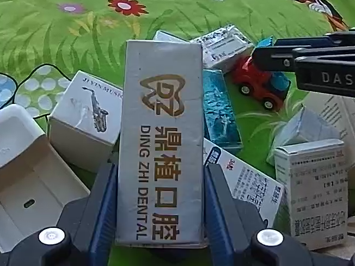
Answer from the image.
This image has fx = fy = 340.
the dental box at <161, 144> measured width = 1.2 in
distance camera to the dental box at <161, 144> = 4.6 in
